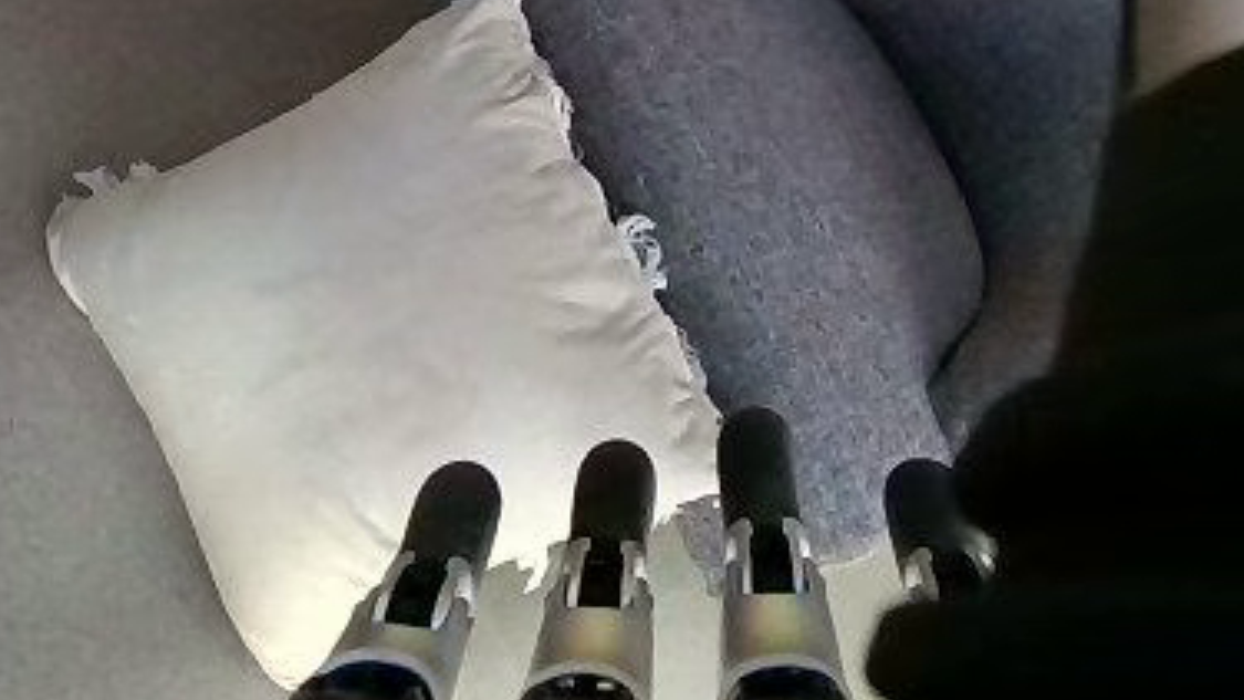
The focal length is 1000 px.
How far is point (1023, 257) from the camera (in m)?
0.972
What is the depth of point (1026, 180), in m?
1.042
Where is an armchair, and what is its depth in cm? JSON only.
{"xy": [794, 74], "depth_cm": 85.2}
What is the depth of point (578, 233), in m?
0.634
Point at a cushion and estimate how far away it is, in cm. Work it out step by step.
Location: (359, 323)
Edges: (162, 453), (616, 226)
Size in pixels = √((616 − 162)² + (453 − 226)²) = 508 px
Real size ≈ 33.0 cm
Distance = focal length × real size ÷ size in pixels = 1000 × 33.0 ÷ 508 = 65.0 cm
